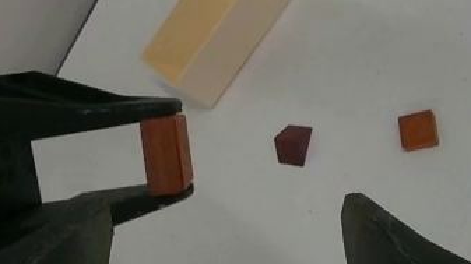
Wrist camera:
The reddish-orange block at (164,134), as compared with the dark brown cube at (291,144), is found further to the left in the image.
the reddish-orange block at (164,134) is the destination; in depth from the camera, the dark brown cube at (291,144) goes closer
